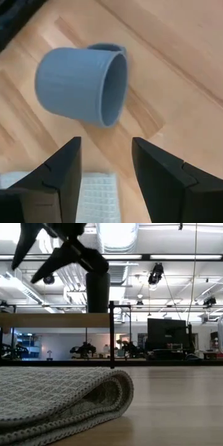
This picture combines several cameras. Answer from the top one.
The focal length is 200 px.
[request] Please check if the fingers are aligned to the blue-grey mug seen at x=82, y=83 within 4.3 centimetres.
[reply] yes
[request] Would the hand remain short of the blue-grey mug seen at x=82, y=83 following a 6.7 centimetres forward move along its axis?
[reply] yes
